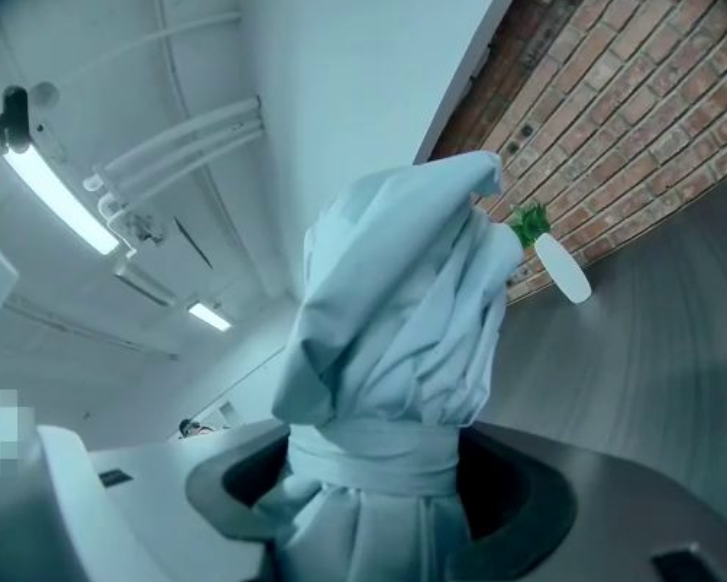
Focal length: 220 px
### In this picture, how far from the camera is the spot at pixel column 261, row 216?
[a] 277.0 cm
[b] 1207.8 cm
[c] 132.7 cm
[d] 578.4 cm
[a]

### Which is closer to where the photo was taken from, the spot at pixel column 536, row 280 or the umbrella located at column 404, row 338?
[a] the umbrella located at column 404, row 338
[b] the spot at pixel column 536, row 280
[a]

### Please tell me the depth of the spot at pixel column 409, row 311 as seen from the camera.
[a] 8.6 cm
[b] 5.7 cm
[a]

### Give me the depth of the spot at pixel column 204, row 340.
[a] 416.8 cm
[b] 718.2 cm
[a]

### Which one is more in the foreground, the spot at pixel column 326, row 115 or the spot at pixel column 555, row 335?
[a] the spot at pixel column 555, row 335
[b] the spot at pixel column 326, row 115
[a]

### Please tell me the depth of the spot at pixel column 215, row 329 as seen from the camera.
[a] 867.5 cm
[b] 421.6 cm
[b]

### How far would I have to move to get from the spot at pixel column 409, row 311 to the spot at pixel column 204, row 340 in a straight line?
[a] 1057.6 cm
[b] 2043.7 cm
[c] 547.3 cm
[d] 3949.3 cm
[c]

